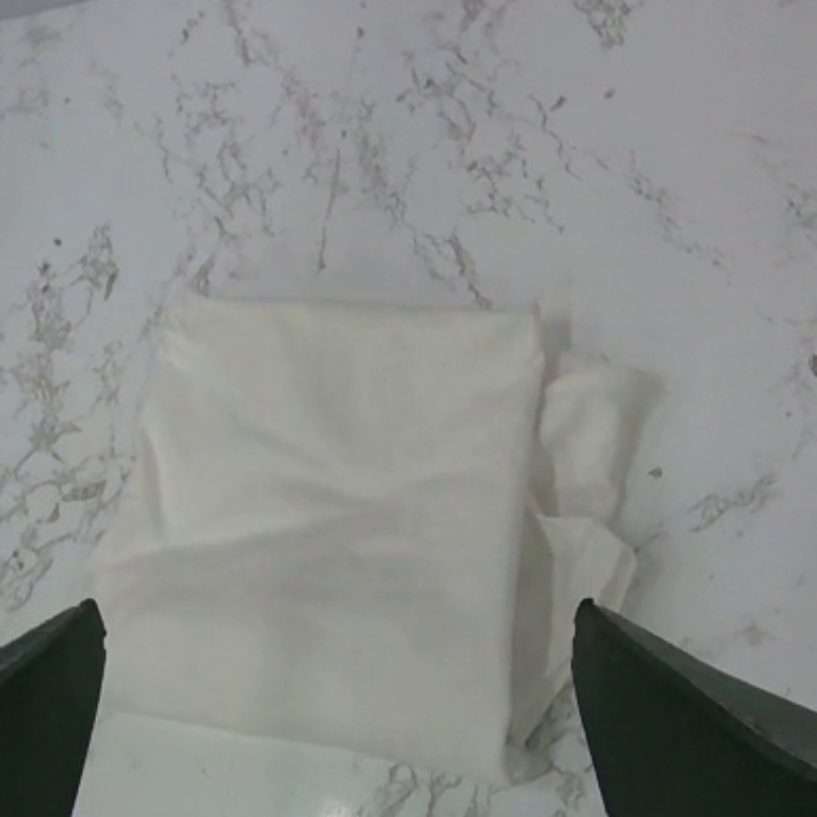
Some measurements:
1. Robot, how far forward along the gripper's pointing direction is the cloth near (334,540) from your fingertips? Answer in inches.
About 5.6 inches.
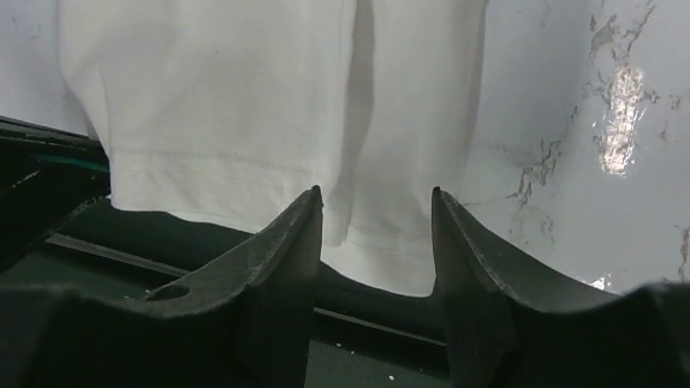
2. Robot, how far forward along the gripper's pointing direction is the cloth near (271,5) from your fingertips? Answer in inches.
About 2.7 inches.
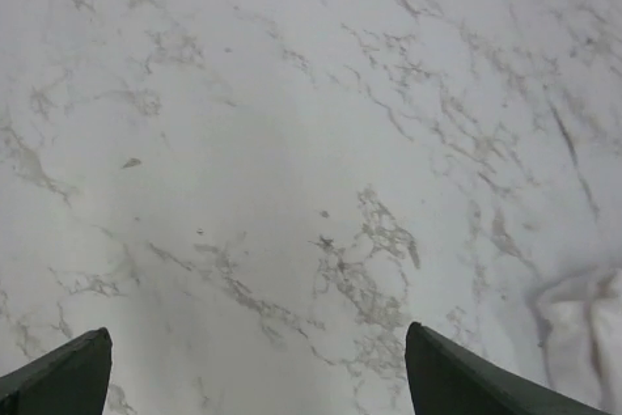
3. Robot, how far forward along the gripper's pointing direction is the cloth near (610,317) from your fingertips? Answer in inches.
About 3.2 inches.
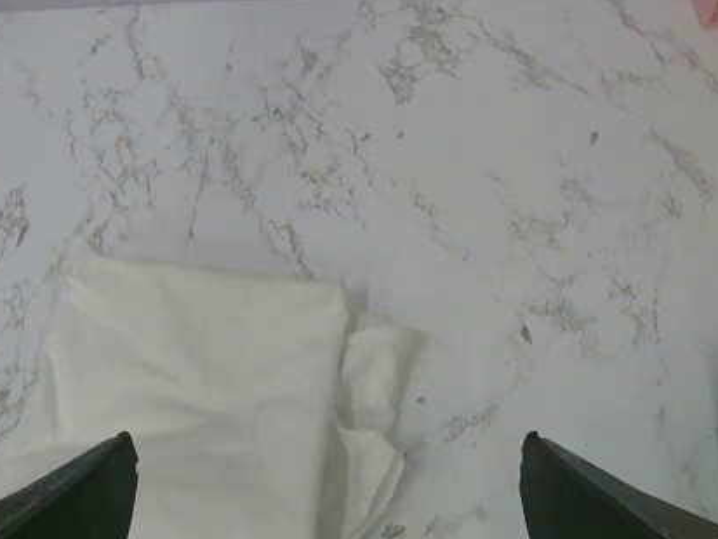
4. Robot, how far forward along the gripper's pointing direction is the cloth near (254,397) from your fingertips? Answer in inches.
About 6.7 inches.
